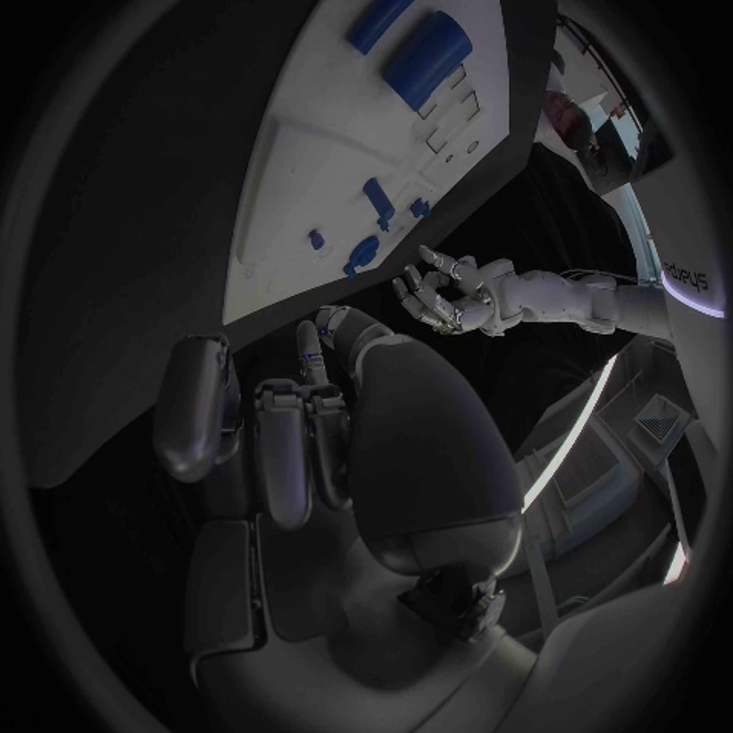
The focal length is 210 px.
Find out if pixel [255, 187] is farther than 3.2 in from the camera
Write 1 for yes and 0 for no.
1
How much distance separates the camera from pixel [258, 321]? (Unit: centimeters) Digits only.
30.1
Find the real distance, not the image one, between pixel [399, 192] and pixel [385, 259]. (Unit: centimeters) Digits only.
24.8
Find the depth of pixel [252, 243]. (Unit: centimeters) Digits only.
13.9
